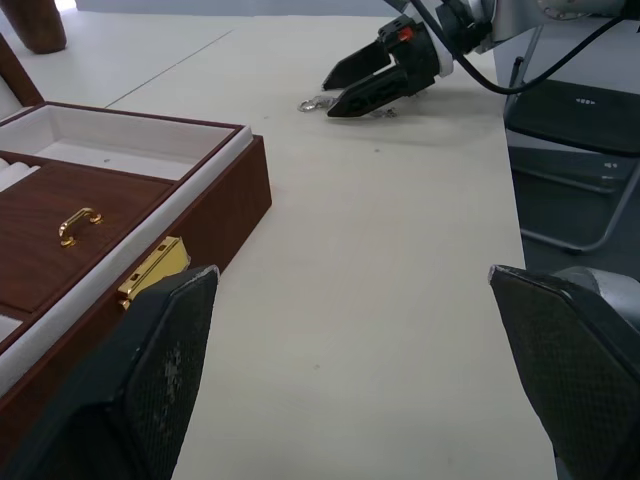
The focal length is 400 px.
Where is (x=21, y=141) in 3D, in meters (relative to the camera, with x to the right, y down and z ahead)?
(-0.199, -0.064, 0.261)

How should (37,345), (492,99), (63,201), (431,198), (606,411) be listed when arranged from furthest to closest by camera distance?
(492,99) → (431,198) → (63,201) → (37,345) → (606,411)

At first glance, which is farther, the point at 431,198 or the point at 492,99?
the point at 492,99

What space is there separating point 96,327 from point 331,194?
172mm

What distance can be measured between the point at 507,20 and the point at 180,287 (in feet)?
1.132

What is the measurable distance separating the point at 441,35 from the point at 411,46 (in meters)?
0.026

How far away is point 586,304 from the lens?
0.232 feet

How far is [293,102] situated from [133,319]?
0.362 metres

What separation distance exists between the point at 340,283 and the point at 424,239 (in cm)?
6.1

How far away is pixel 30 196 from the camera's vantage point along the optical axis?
18.2 cm

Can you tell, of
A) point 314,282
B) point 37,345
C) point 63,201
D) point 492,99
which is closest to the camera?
point 37,345

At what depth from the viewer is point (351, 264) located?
22.0 centimetres

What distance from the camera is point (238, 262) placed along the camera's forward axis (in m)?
0.226

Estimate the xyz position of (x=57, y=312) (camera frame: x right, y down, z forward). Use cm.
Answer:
(-8.6, 2.4, 12.8)

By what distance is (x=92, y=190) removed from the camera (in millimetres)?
183

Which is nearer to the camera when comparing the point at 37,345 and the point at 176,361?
the point at 176,361

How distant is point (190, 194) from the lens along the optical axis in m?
0.184

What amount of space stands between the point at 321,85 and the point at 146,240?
1.061 feet

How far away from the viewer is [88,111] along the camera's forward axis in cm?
26.6

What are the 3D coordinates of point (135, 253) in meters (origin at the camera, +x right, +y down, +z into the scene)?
(-0.073, 0.006, 0.156)

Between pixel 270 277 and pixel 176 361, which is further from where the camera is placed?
pixel 270 277

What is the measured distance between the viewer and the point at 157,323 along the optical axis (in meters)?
0.067

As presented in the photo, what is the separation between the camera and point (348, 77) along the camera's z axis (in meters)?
0.401
